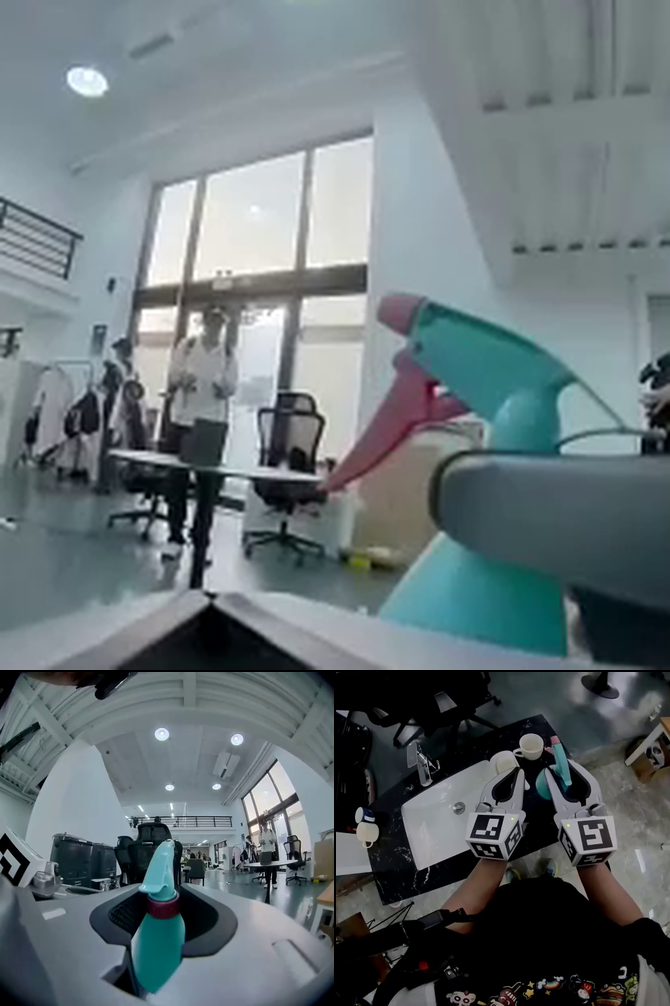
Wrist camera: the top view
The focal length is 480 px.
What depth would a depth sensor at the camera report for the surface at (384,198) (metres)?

4.70

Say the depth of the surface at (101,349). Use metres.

5.51

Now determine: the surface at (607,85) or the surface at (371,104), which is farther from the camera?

surface at (371,104)

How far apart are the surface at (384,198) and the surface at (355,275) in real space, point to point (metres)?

0.79

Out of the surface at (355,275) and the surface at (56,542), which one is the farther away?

surface at (355,275)

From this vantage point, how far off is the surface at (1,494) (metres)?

3.39

